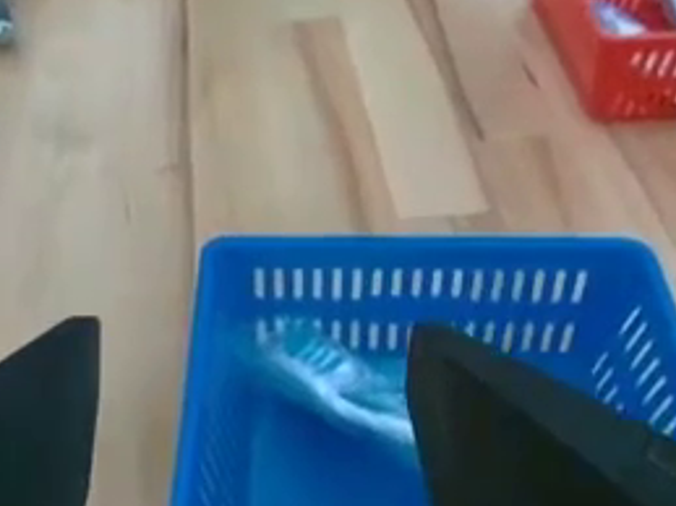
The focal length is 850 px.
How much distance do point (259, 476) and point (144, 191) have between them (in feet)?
0.531

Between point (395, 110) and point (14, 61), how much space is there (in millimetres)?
226

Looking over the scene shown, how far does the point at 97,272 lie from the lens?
0.365m

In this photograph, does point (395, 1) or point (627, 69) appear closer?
point (627, 69)

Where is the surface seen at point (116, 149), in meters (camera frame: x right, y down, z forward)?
(-0.115, -0.053, 0.424)

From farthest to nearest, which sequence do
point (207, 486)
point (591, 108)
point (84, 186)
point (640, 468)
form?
point (591, 108) → point (84, 186) → point (207, 486) → point (640, 468)

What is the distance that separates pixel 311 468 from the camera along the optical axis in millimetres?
304

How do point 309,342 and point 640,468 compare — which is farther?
point 309,342

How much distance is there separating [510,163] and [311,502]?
20.3 centimetres

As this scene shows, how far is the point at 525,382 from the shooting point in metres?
0.090

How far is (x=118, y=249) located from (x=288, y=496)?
0.142 metres

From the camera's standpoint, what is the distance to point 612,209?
0.404 m

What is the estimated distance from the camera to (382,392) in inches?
11.24

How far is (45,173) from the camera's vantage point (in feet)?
1.345

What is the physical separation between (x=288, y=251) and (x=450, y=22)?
0.851ft

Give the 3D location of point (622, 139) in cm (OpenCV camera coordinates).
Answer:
(13.5, -5.6, 43.8)

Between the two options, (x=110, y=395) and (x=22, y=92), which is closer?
(x=110, y=395)

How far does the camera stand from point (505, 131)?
441 millimetres

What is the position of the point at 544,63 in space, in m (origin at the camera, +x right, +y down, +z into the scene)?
(0.109, -0.103, 0.480)

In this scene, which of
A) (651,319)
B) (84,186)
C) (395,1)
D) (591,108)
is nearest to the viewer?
(651,319)

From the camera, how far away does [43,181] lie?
0.405 metres

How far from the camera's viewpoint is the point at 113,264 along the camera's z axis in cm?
36.9

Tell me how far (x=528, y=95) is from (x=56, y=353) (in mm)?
405
